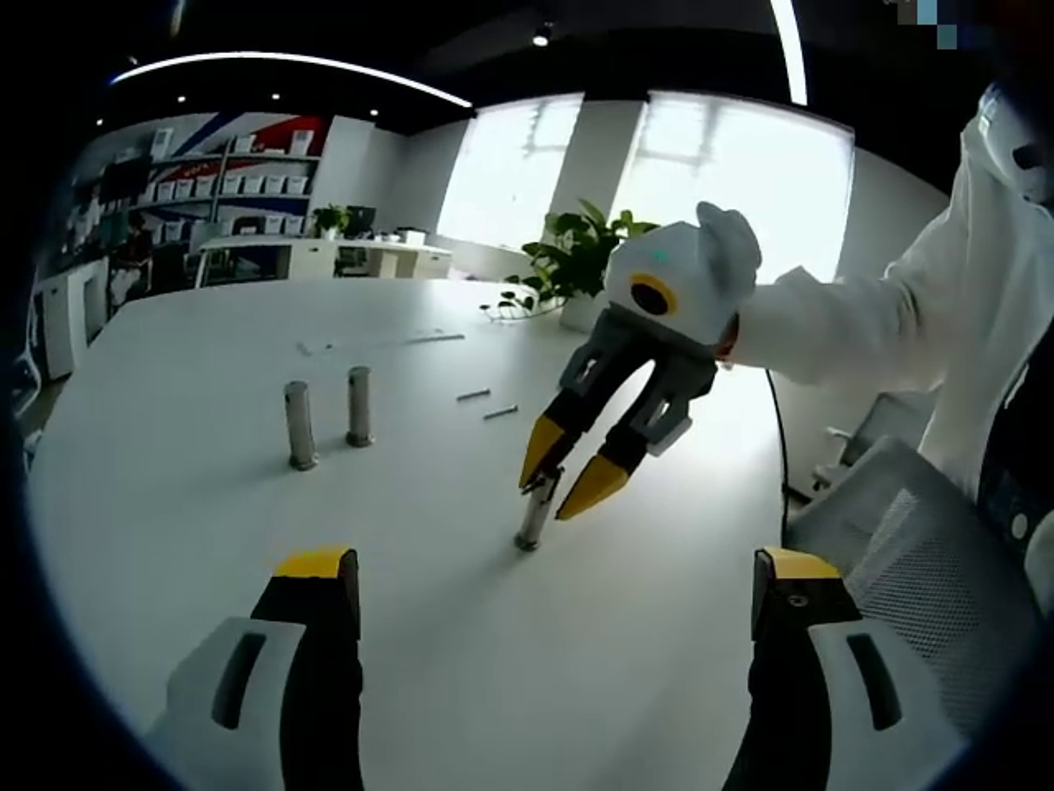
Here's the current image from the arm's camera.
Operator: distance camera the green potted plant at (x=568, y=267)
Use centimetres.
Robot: 83.9 centimetres
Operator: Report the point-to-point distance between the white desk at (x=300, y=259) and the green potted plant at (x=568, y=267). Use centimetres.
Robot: 253.2 centimetres
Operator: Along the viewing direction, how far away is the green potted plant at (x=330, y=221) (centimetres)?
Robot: 247.6 centimetres
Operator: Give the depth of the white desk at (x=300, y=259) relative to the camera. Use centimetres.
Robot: 210.8 centimetres
